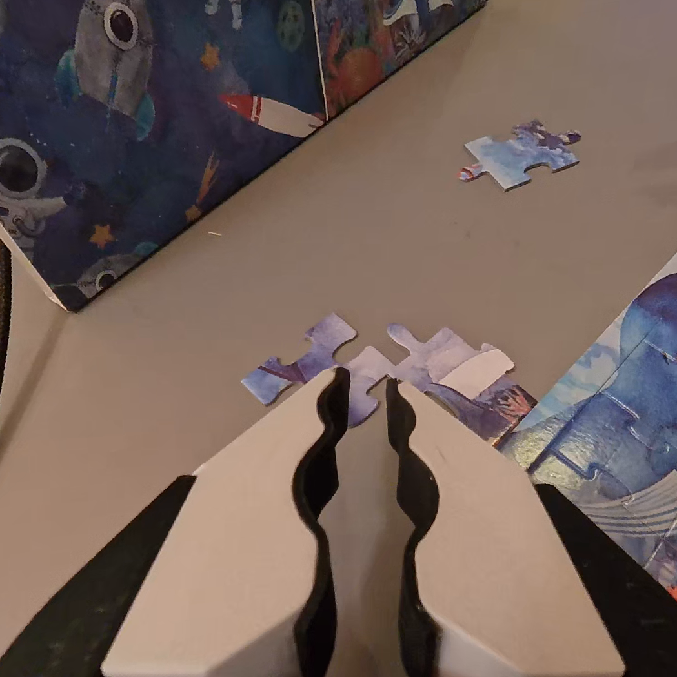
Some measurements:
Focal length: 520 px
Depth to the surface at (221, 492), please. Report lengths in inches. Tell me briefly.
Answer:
Estimated at 3.6 in.
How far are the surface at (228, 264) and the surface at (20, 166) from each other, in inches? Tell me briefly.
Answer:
approx 2.9 in
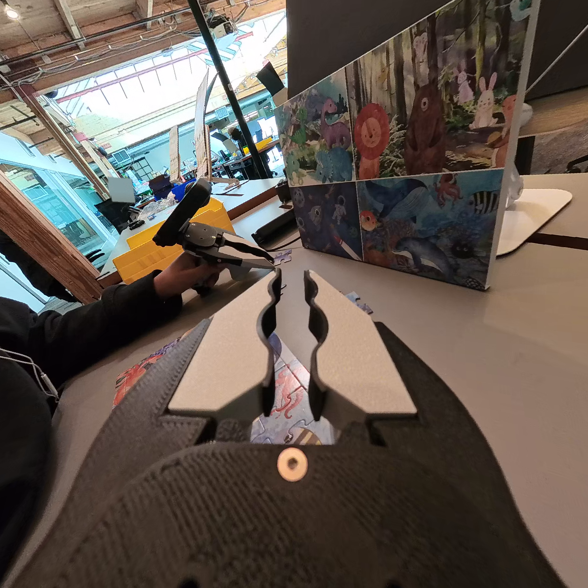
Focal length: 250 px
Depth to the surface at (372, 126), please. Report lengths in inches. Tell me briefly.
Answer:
Estimated at 10.1 in.
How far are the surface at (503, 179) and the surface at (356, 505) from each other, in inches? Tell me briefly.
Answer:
approx 9.6 in
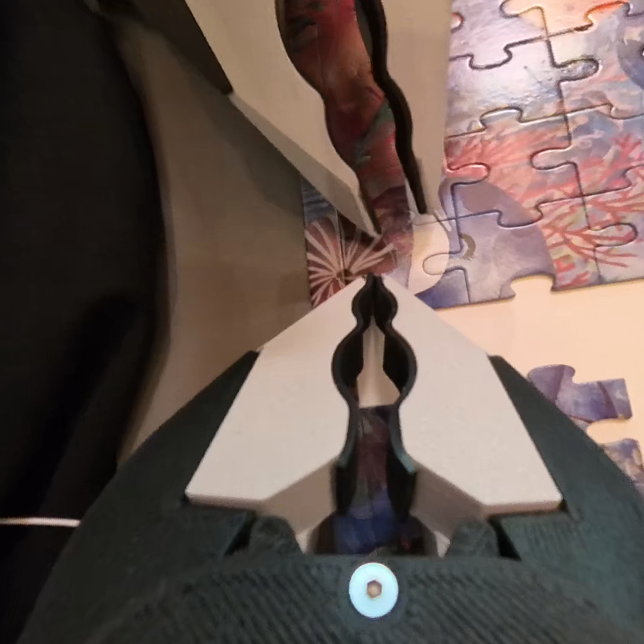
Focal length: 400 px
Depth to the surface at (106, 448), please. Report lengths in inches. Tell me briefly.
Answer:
Estimated at 6.8 in.
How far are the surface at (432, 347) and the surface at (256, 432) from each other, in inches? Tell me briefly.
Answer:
approx 1.8 in
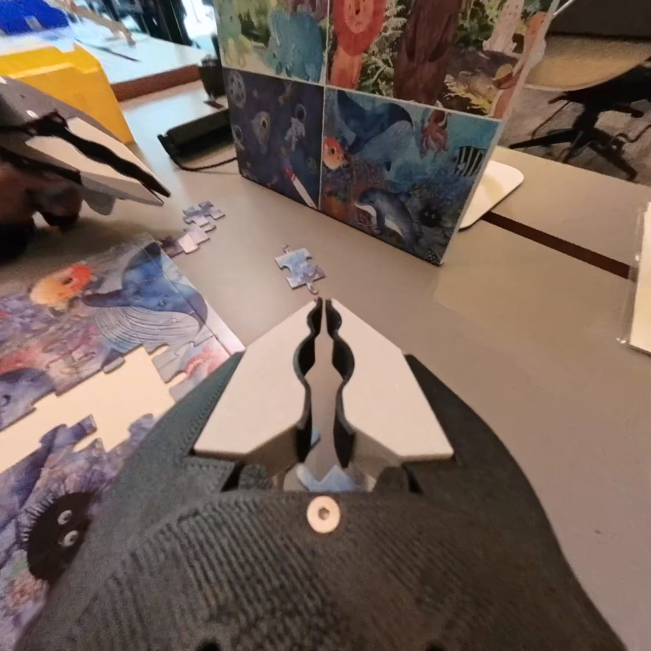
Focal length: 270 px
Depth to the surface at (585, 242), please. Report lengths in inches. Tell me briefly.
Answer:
Estimated at 10.4 in.
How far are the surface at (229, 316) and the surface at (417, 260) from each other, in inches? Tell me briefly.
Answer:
approx 7.2 in
